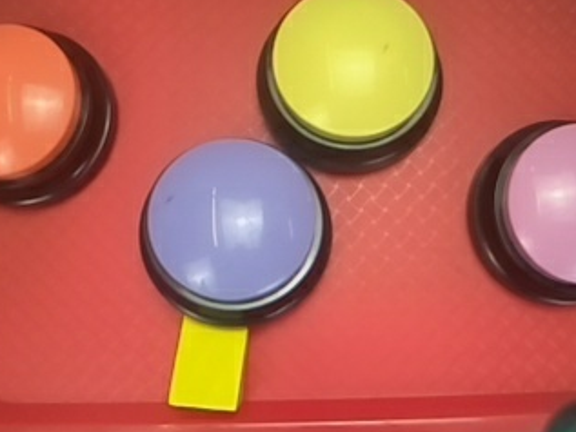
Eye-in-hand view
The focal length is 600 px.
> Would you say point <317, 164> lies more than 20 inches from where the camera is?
No.
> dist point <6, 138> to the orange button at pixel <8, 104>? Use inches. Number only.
0.6
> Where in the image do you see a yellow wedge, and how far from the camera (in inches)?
<209, 367>, 10.4 inches
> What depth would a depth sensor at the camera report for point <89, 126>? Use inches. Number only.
11.1
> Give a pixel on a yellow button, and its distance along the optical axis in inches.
<353, 64>, 10.5 inches
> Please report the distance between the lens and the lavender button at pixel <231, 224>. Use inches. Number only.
10.0
